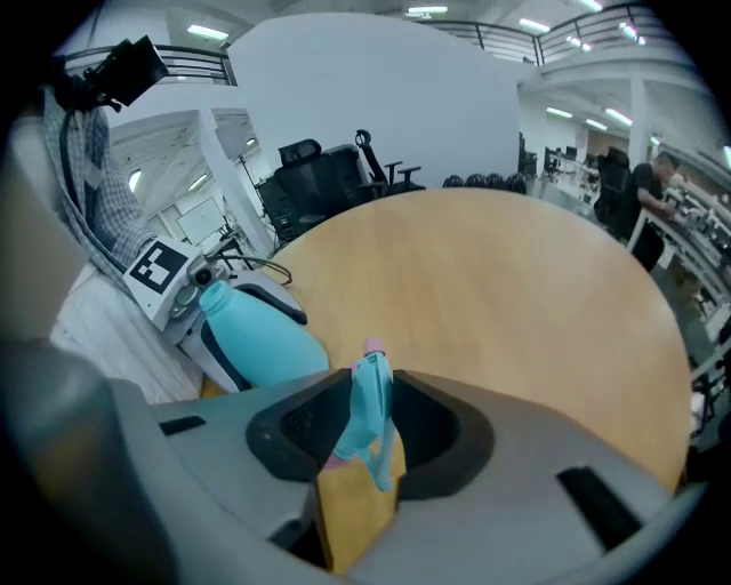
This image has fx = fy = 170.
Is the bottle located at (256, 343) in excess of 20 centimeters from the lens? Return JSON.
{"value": false}
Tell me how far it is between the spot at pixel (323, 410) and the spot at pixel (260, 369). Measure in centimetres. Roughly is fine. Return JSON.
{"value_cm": 8}
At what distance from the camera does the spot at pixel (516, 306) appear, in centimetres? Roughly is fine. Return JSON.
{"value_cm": 20}
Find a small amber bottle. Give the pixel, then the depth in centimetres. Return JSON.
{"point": null, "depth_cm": null}
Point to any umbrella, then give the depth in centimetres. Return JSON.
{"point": null, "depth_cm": null}
